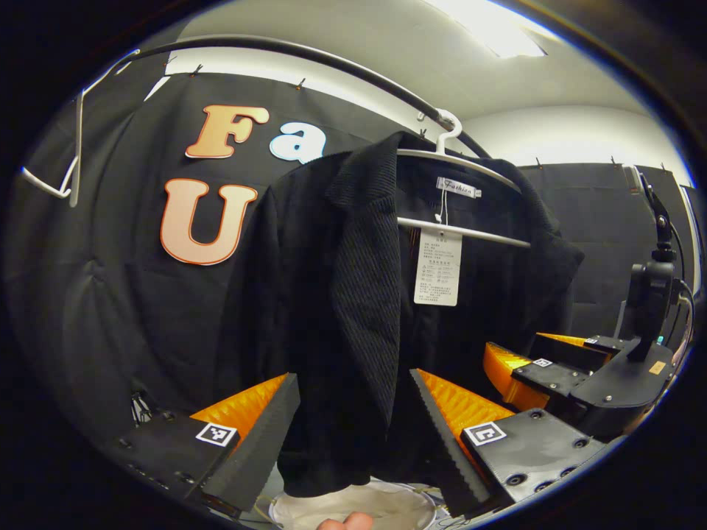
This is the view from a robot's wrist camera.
Input: Does the surface at column 269, row 171 lie beyond 40 cm of the camera?
Output: Yep
Input: Does the surface at column 462, row 296 lie beyond 18 cm of the camera?
Output: Yep
Input: Does the surface at column 401, row 149 lie beyond 30 cm of the camera?
Output: Nope
Input: Does the surface at column 234, row 199 lie beyond 30 cm of the camera?
Output: Yep
Input: Does the surface at column 364, row 130 lie beyond 59 cm of the camera?
Output: Yep
Input: Does the surface at column 466, row 366 lie beyond 12 cm of the camera?
Output: Yep
Input: How far are the surface at column 269, row 171 and the surface at column 462, row 296 from each other? (Unit: centimeters) Just the number.
Output: 74.1
Input: Tell me how far into the scene the surface at column 166, row 350 sits, measured from the camera. (Unit: centimeters) Just the number.
Output: 58.2
